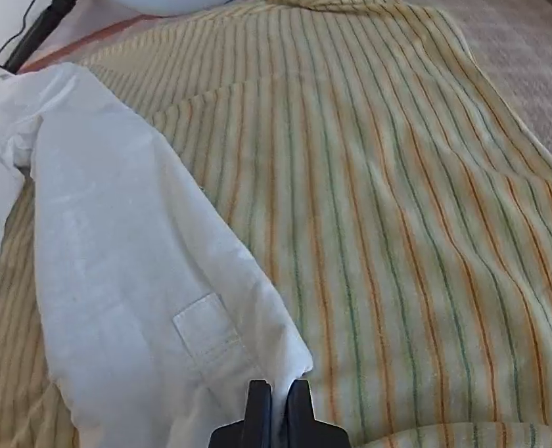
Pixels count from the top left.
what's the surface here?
a striped cloth, like a bedspread
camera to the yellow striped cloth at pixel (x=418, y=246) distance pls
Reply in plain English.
Its depth is about 15.0 centimeters.
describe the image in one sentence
A white garment or cloth with a stitched rectangular patch lies on a yellowish cloth with green and orange stripes, with black gripper tips at the bottom edge.
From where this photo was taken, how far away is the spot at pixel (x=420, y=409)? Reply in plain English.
11.1 centimeters, roughly.
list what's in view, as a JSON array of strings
["white garment or cloth", "striped cloth", "black gripper tips", "pale rounded object at the top edge", "dark object in the top left corner"]
